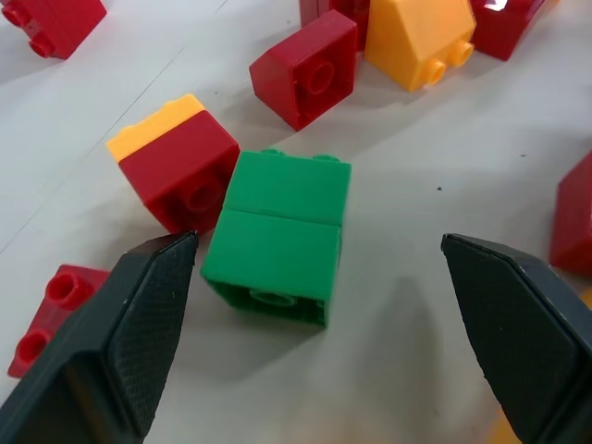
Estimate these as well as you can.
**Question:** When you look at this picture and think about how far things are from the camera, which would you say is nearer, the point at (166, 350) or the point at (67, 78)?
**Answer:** The nearer one is the point at (166, 350).

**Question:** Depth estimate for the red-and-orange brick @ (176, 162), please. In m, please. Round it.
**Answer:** I'd say 0.11m.

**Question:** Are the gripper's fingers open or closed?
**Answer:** Open

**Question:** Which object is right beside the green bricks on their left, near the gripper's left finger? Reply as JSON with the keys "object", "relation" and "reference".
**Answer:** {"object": "red brick with an orange piece attached", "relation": "next to", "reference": "green bricks"}

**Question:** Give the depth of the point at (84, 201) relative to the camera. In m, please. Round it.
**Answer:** Estimated at 0.14m.

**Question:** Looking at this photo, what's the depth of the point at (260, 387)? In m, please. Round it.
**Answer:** Estimated at 0.10m.

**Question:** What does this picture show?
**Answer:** Two dark gripper fingers are positioned over a pale surface scattered with red, orange and green toy building bricks.

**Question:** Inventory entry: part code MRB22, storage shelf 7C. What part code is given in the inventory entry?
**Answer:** MRB22

